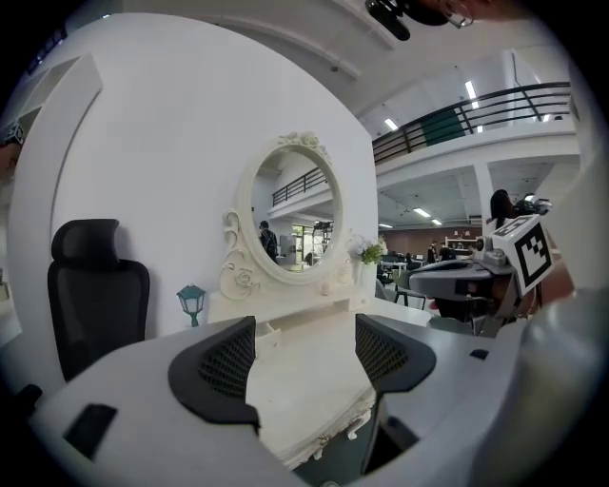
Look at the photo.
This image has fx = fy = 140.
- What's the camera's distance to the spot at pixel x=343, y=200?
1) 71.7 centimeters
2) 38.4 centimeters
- 1
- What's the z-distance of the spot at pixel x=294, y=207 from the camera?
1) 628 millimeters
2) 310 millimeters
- 1
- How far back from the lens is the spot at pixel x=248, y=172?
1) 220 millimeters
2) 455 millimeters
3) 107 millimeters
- 2
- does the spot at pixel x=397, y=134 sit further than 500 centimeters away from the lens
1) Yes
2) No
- 2
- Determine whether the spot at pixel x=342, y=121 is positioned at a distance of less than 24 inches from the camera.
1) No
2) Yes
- 1
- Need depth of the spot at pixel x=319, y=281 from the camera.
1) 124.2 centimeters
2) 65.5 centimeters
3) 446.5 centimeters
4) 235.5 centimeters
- 2
